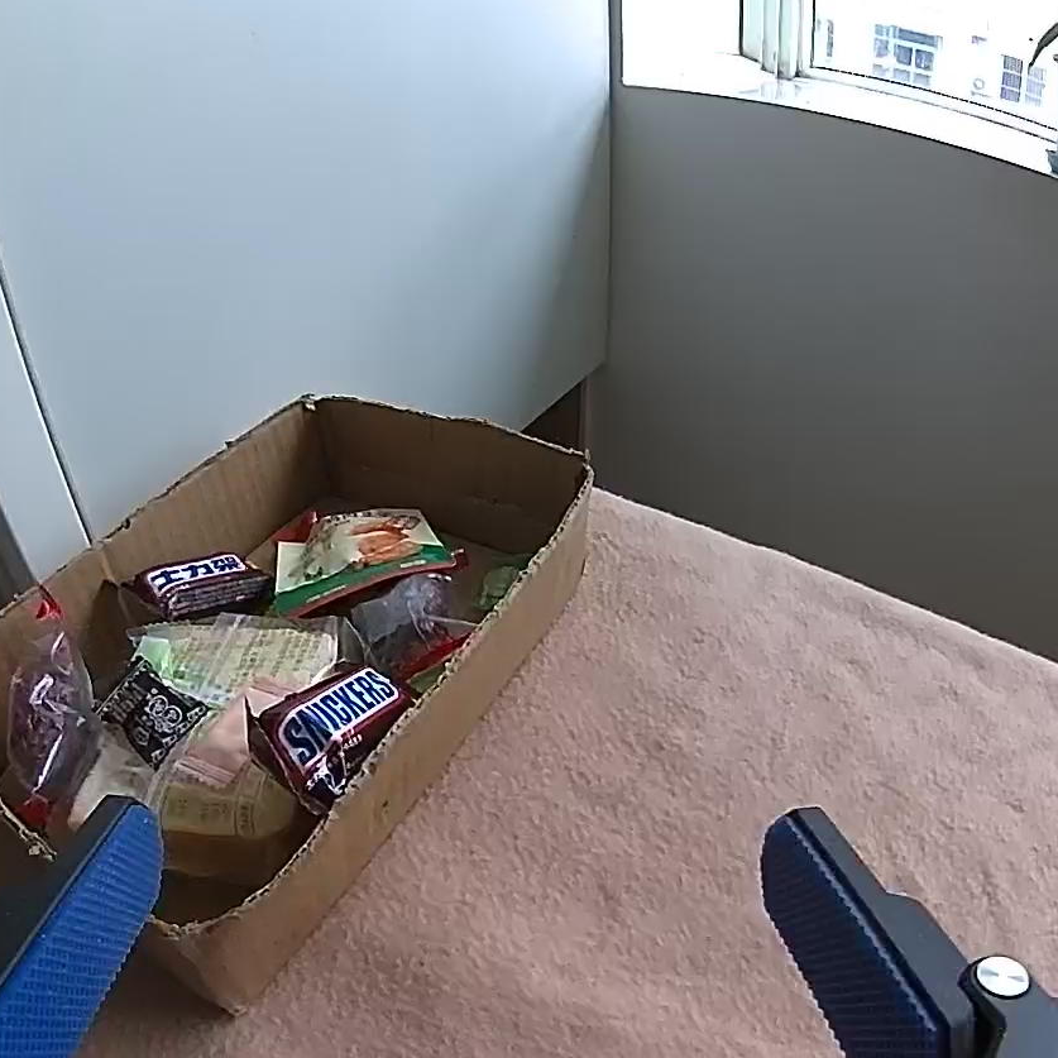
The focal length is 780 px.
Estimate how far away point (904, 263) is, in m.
0.58
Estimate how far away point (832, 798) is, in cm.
26.6
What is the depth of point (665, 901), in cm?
24.4
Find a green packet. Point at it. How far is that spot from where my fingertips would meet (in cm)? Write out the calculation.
Where the fingertips would meet: at (461, 811), depth ≈ 12.9 cm
Green packet: at (328, 555), depth ≈ 34.1 cm
Forward = object depth − fingertip depth = 34.1 − 12.9 = 21.2 cm
Right of the fingertips ≈ -5.7 cm
Down from the fingertips ≈ -5.4 cm
Distance = √(forward² + right² + down²) = √(21.2² + (-5.7)² + (-5.4)²) = 22.6 cm
